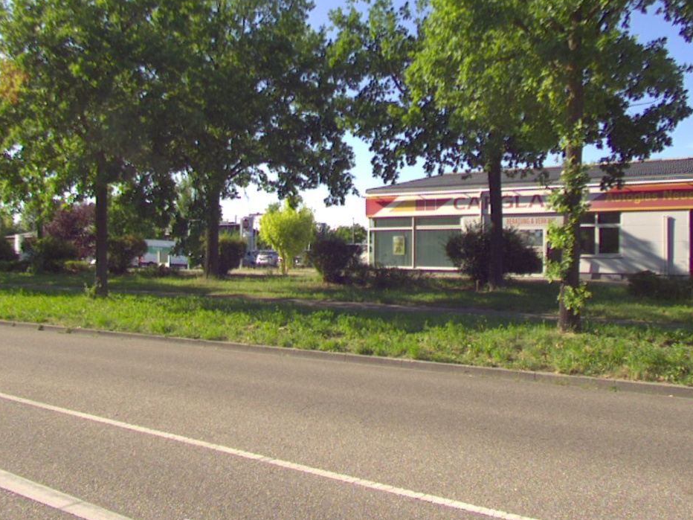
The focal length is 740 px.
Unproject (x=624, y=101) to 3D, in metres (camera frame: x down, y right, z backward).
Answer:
(-3.79, 6.81, -18.78)

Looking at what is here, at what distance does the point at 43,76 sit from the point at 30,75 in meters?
0.83

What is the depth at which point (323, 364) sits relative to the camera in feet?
37.9

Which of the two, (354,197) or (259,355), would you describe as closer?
(259,355)

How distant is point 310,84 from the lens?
85.6ft

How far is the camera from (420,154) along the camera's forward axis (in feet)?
70.4

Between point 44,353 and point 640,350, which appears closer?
point 640,350

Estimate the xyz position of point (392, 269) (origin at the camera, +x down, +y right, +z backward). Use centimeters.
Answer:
(31, 146, -2464)

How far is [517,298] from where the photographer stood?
2060 centimetres

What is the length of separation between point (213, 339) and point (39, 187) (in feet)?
30.8

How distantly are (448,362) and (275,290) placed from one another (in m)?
15.1

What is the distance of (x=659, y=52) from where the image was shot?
1153 cm

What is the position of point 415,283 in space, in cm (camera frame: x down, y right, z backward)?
(74, 216, -2404)

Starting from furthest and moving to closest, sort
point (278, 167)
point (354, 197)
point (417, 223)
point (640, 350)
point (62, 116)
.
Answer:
1. point (417, 223)
2. point (354, 197)
3. point (278, 167)
4. point (62, 116)
5. point (640, 350)

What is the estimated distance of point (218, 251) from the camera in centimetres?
2929

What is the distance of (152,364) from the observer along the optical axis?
36.1 ft

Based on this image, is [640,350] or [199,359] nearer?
[640,350]

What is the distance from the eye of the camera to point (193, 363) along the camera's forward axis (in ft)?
36.6

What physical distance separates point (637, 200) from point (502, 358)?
2192cm

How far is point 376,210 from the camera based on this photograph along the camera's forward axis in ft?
122

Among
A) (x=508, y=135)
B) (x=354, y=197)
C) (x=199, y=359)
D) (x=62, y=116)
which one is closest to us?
(x=199, y=359)

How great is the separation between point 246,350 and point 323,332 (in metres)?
1.45

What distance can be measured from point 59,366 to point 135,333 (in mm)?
4104
